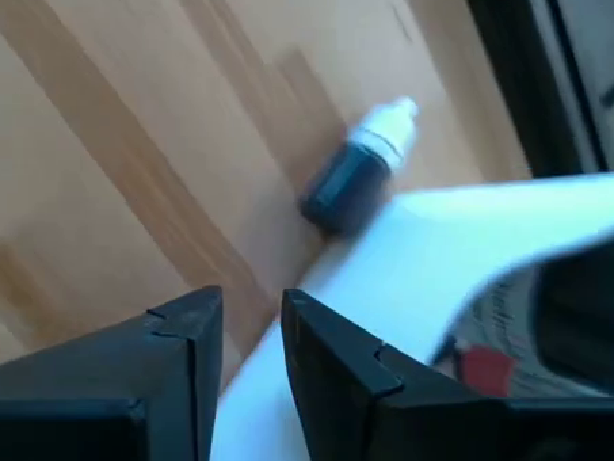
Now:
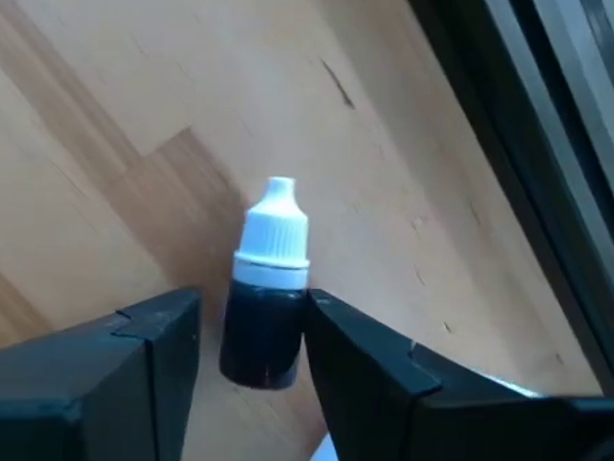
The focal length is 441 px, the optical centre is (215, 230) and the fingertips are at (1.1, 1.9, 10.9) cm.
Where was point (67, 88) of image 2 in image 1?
[222, 17]
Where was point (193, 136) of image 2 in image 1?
[303, 59]
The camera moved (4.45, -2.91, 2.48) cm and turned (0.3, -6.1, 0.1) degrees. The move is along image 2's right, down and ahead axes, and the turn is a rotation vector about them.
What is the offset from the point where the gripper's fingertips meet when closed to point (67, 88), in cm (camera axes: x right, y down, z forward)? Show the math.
In image 1: (222, 17)
Lens distortion: small
Without the rotation = (222, 17) rotated by (-0.3, 6.1, -0.1) degrees = (269, 18)
Disparity in x = 269 - 67 = 202 px
Pixels from centre = 269 - 215 = 54 px
Depth = (focal length * move right - pixels from centre * move ahead) / disparity = (441 * 4.45 - 54 * 2.48) / 202 = (1962.45 - 133.92) / 202 = 1828.53 / 202 = 9.1 cm
Right of the camera = (x - centre x) * depth / focal length = (67 - 215) * 9.1 / 441 = -3.1 cm
Down from the camera = (y - centre y) * depth / focal length = (88 - 230) * 9.1 / 441 = -2.9 cm
Offset = (right, down, depth) - fingertips = (-3.1, -2.9, 9.1) - (1.1, 1.9, 10.9) = (-4.2, -4.8, -1.8) cm
Would the fingertips close on that exact spot? no
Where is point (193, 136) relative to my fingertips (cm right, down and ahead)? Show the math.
In image 1: (303, 59)
Lens distortion: small
Without the rotation = (303, 59) rotated by (-0.3, 6.1, -0.1) degrees = (353, 57)
Disparity in x = 353 - 193 = 160 px
Pixels from centre = 353 - 215 = 138 px
Depth = (focal length * move right - pixels from centre * move ahead) / disparity = (441 * 4.45 - 138 * 2.48) / 160 = (1962.45 - 342.24) / 160 = 1620.21 / 160 = 10.1 cm
Right of the camera = (x - centre x) * depth / focal length = (193 - 215) * 10.1 / 441 = -0.5 cm
Down from the camera = (y - centre y) * depth / focal length = (136 - 230) * 10.1 / 441 = -2.2 cm
Offset = (right, down, depth) - fingertips = (-0.5, -2.2, 10.1) - (1.1, 1.9, 10.9) = (-1.6, -4.1, -0.8) cm
Would the fingertips close on that exact spot? no
